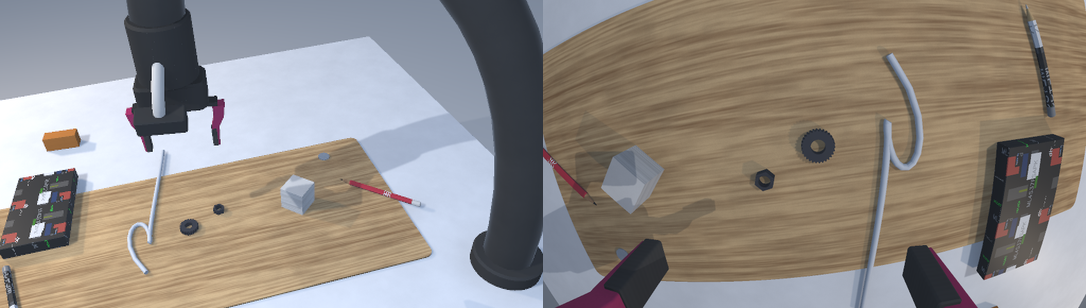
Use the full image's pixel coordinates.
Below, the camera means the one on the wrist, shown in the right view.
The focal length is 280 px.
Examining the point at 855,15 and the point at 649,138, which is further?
the point at 649,138

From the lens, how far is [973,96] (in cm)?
22.9

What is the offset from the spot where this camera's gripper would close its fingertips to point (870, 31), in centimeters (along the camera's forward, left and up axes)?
(12.8, -5.7, 13.7)

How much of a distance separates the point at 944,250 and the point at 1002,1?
27.6 centimetres

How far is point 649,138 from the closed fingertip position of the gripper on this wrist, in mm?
213

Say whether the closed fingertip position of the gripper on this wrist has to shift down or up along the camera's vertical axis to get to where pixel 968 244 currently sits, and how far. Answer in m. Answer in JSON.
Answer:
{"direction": "down", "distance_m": 0.071}

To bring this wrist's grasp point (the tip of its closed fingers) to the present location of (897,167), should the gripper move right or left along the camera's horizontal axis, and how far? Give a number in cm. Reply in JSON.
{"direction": "right", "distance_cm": 8.5}

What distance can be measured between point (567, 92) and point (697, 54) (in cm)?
16.9

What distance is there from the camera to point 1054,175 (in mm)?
234

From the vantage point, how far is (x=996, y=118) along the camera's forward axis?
23.5 cm

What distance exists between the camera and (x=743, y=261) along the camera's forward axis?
10.70 inches

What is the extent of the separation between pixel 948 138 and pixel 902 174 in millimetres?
56

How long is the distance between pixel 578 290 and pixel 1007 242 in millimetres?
627

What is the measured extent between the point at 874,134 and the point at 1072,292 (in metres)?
0.596

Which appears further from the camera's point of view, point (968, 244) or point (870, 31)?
point (968, 244)

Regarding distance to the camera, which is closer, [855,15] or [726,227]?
[855,15]

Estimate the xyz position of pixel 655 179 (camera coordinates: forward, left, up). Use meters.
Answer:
(0.228, 0.148, -0.024)

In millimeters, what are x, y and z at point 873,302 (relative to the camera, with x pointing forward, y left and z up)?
(300, -72, -182)

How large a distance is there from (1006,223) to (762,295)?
0.954 ft

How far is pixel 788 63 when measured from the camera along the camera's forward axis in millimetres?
217

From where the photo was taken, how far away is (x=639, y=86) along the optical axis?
0.216 m

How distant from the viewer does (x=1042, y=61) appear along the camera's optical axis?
0.210 meters

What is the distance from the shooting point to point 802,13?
20.5cm

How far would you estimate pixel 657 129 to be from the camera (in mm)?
228

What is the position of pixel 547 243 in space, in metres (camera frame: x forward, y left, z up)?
(0.271, 0.419, -0.140)
